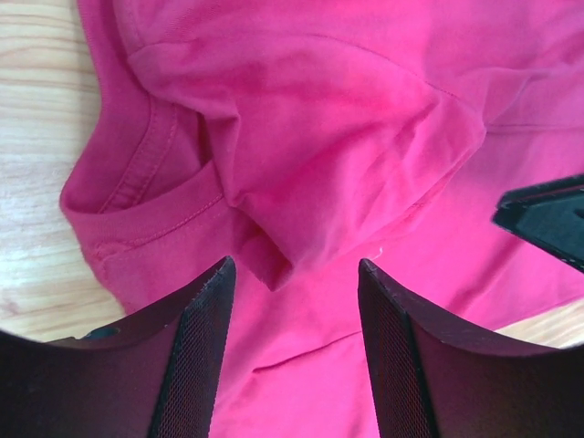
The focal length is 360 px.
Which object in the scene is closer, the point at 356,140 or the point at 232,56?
the point at 232,56

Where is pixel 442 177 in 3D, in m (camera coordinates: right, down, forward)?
(0.092, -0.028, 0.227)

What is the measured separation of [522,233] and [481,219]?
108mm

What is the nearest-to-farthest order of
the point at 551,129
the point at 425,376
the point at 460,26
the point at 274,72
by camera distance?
the point at 425,376
the point at 274,72
the point at 460,26
the point at 551,129

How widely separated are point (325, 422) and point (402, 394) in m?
0.186

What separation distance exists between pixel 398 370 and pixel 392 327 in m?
0.011

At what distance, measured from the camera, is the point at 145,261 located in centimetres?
15.8

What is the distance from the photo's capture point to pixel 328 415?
9.69 inches

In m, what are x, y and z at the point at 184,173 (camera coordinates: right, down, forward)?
(-0.052, -0.022, 0.162)

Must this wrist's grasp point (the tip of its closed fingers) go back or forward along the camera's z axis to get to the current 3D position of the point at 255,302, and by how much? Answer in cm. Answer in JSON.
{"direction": "forward", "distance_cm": 4.5}

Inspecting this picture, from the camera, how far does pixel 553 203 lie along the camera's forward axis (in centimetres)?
17.1

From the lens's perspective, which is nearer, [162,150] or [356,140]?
[162,150]

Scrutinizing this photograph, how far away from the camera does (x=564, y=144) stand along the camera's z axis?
0.311 metres

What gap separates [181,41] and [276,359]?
0.554ft

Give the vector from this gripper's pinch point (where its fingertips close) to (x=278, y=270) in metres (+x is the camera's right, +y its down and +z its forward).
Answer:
(-0.008, 0.003, 0.020)

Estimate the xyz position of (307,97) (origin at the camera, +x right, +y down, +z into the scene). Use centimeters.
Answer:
(0.5, -6.3, 18.0)

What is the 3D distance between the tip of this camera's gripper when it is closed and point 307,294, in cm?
6.6

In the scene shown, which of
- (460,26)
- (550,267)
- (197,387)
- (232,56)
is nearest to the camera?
(197,387)

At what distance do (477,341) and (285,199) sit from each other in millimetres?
116

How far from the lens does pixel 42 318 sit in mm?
153

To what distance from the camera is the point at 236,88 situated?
0.157 m

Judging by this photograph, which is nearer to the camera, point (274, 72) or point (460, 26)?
point (274, 72)

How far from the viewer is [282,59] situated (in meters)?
0.157

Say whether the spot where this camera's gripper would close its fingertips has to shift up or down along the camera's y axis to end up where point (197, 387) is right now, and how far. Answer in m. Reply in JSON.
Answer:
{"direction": "down", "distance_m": 0.025}

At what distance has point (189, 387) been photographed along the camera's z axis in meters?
0.090

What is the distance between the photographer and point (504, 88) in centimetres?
24.3
